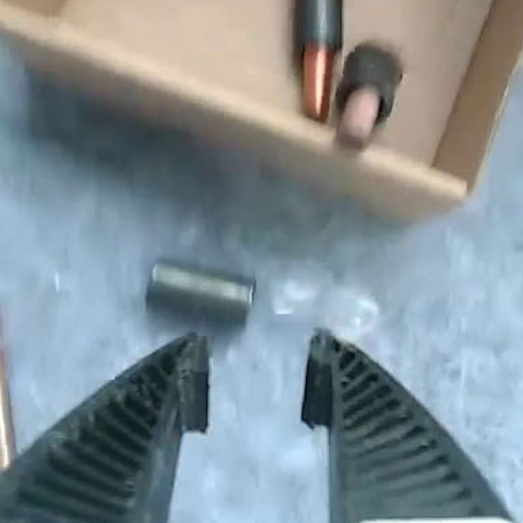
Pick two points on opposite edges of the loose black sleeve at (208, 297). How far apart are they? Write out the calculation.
Physical size: about 3.5 cm
Edges: (147, 281), (251, 308)
Size in pixels = sqrt((251 - 147)^2 + (308 - 281)^2) = 107 px
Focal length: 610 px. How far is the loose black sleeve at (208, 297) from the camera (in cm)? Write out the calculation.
Depth = focal length * physical size / size in pixels = 610 * 3.5 / 107 = 20.0 cm
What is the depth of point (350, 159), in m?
0.171
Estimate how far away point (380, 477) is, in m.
0.086
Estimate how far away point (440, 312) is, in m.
0.216
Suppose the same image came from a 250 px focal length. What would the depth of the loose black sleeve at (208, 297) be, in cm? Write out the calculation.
Depth = focal length * physical size / size in pixels = 250 * 3.5 / 107 = 8.2 cm
